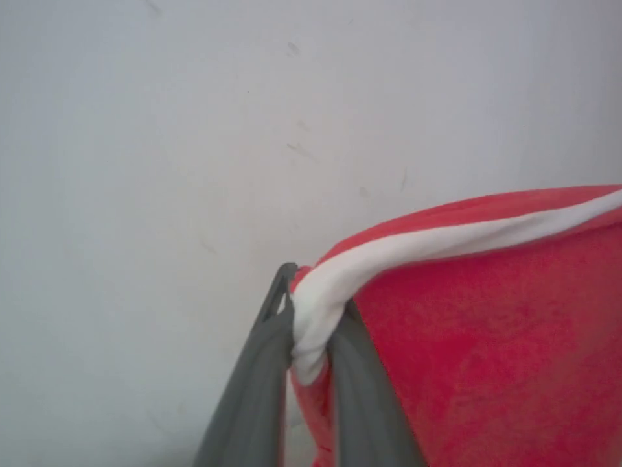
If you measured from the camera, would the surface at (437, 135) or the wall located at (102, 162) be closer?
the wall located at (102, 162)

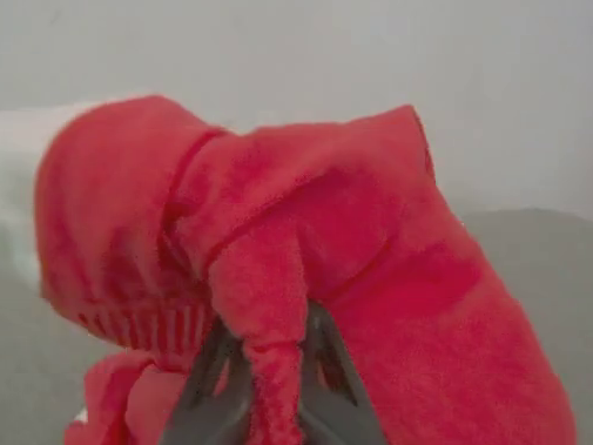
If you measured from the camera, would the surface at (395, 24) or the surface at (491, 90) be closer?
the surface at (395, 24)

